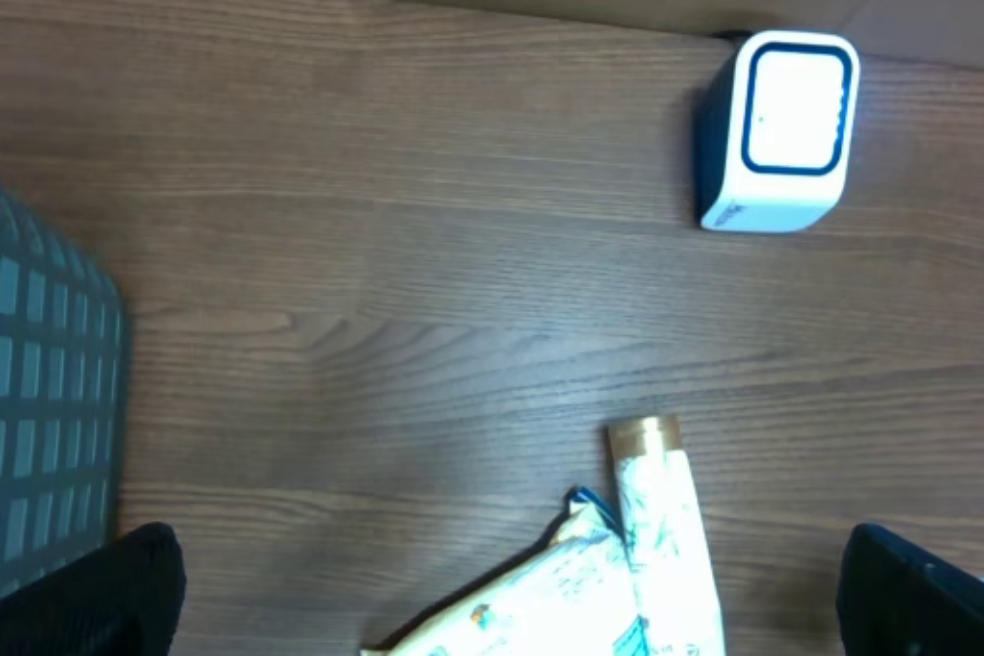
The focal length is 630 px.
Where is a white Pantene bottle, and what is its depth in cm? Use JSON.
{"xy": [661, 516], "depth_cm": 40.6}
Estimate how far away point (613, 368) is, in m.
0.47
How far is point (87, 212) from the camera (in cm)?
44.2
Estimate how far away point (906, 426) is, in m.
0.48
